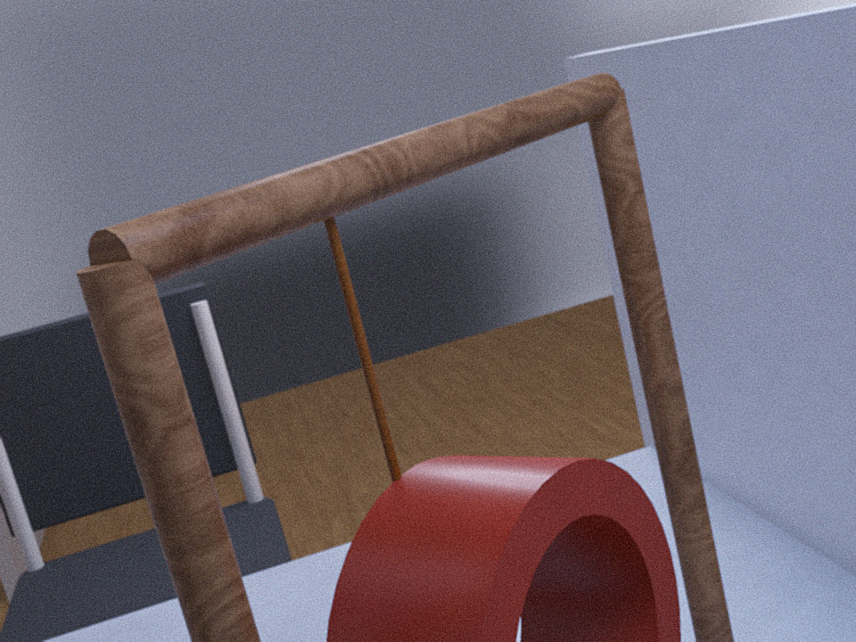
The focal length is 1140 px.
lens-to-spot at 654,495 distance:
0.821 m
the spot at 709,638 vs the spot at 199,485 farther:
The spot at 709,638
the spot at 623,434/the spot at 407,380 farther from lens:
The spot at 407,380
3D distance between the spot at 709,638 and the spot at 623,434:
2.772 m
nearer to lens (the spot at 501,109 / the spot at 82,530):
The spot at 501,109
